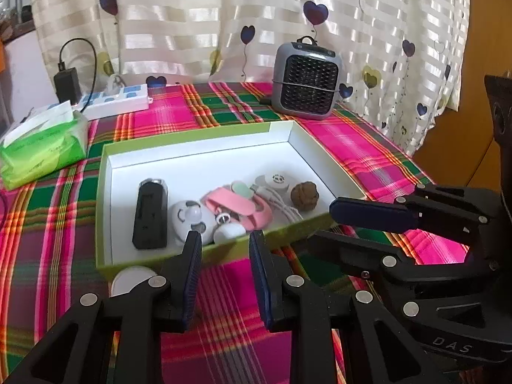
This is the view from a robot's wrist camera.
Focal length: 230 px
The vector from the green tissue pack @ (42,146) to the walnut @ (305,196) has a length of 12.6 inches.
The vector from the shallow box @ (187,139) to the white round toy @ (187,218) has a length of 4.4 inches.
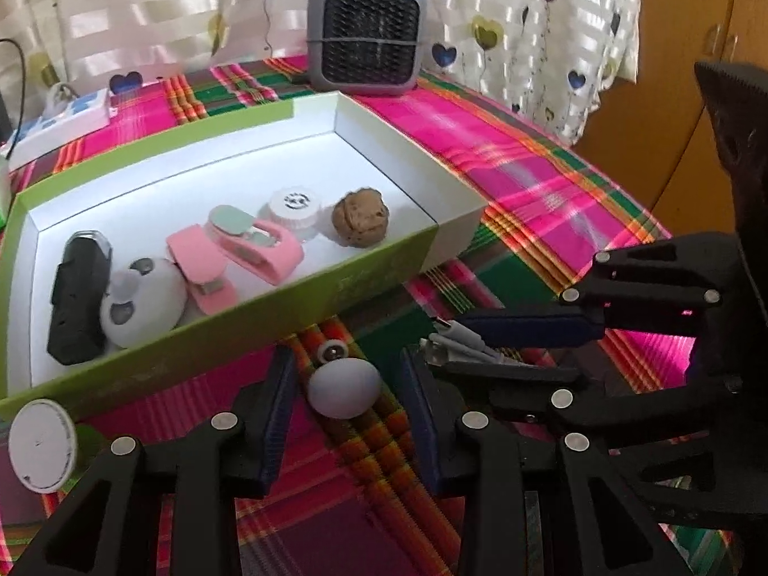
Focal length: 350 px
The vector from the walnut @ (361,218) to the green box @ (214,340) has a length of 3.5 inches.
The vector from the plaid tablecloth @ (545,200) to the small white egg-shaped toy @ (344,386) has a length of 8.6 inches.
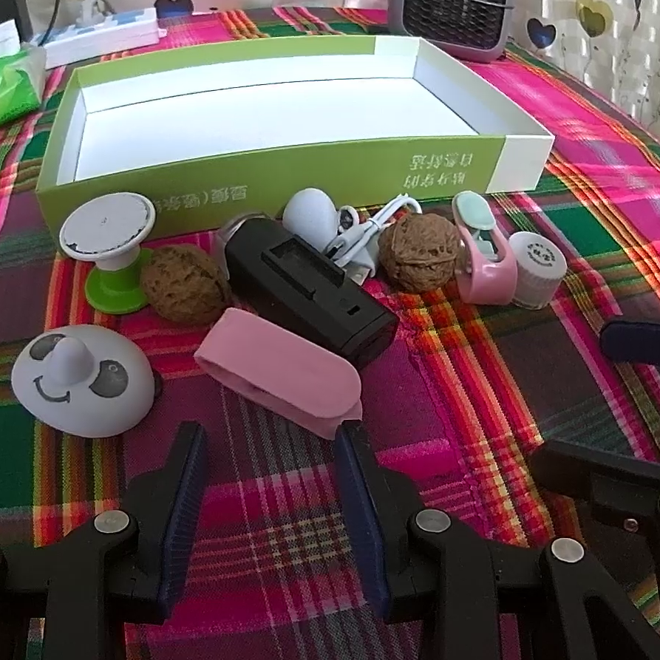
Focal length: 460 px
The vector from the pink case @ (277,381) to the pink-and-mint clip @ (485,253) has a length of 3.6 inches.
